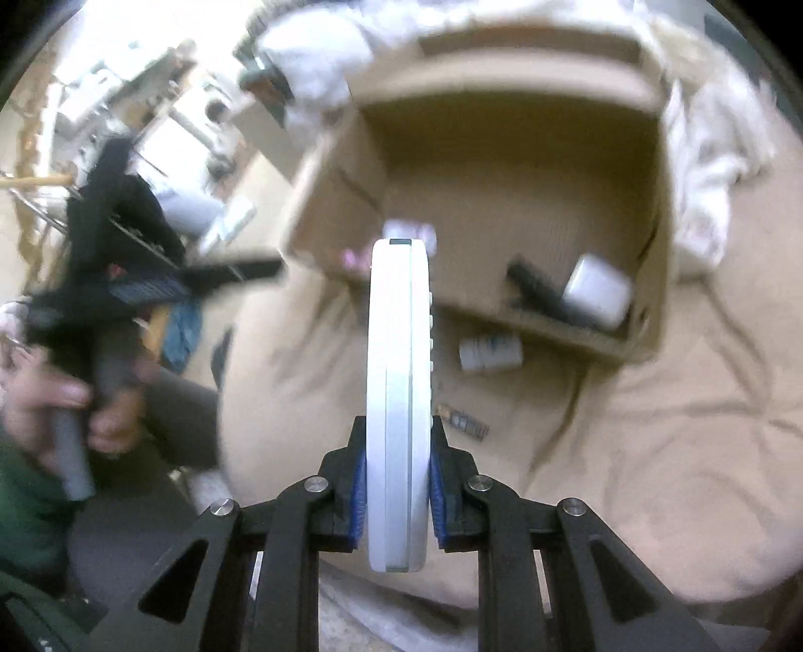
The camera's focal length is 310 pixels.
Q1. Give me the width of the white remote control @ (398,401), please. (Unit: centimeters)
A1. About 2.1 centimeters.

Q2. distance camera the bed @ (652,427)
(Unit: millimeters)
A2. It's 166 millimeters away.

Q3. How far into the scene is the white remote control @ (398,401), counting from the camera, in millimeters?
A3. Close to 100 millimeters.

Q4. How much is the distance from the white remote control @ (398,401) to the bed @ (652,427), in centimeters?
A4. About 20.3 centimeters.

